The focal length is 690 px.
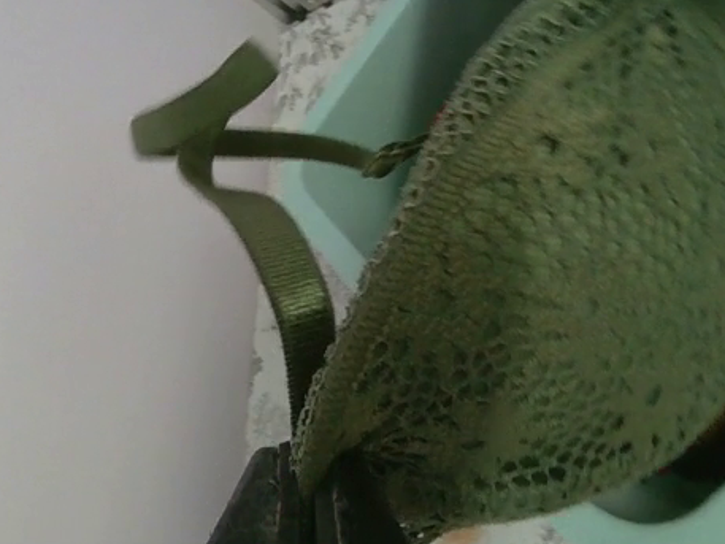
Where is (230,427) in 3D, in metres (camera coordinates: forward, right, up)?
(0.472, -0.092, -0.107)

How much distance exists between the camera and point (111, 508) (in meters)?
0.389

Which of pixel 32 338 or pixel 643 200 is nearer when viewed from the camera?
pixel 643 200

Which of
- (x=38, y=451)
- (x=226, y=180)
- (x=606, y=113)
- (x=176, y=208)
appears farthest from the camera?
(x=226, y=180)

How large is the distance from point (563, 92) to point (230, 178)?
0.448 meters

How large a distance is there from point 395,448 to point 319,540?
1.9 cm

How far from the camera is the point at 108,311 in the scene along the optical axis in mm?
407

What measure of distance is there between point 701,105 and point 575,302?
3.7 cm

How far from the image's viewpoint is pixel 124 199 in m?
0.429

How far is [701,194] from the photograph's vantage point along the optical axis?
9.8 centimetres

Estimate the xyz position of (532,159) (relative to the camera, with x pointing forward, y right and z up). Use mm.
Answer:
(87, 21, 14)

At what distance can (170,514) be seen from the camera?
16.57 inches

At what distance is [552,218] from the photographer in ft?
0.287

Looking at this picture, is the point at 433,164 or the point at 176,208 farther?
the point at 176,208

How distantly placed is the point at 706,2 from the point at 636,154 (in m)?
0.036

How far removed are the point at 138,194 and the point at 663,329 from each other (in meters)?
0.396

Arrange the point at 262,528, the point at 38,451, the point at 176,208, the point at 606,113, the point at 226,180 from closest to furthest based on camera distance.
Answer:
1. the point at 262,528
2. the point at 606,113
3. the point at 38,451
4. the point at 176,208
5. the point at 226,180

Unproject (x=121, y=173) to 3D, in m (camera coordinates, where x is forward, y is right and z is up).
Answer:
(0.431, -0.157, 0.064)

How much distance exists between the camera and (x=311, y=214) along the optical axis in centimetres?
27.3

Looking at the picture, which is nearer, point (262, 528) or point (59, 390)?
point (262, 528)

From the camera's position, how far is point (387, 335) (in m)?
0.083

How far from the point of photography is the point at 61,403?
0.372 metres

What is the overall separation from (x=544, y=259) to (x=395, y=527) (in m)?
0.038
